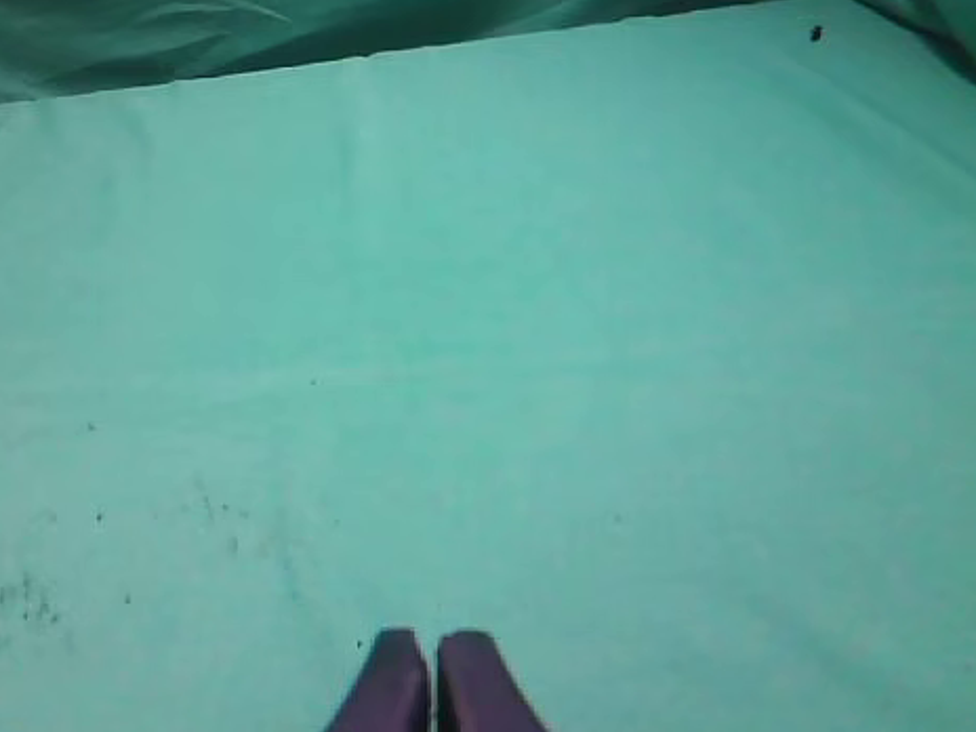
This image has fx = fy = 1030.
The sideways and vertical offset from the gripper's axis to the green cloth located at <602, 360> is 7.2 cm to the right and 7.3 cm down.
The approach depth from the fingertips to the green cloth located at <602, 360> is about 25.4 cm.
